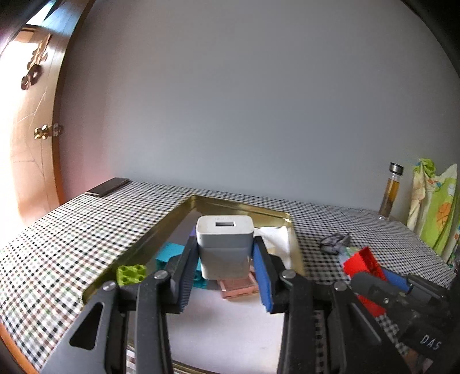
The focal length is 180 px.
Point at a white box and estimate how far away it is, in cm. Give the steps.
Position in the image: (224, 238)
Endpoints: (199, 247), (252, 246)
Apparent span = sqrt((252 - 199)**2 + (247 - 246)**2) = 53 px
Real span ~ 3.4 cm
Distance from the camera = focal length * real span / apparent span = 180 * 3.4 / 53 = 11.5 cm
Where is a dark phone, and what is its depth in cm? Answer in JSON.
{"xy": [114, 183], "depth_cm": 48.1}
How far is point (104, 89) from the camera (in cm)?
46.7
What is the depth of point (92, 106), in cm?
49.1
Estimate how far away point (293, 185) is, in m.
0.538
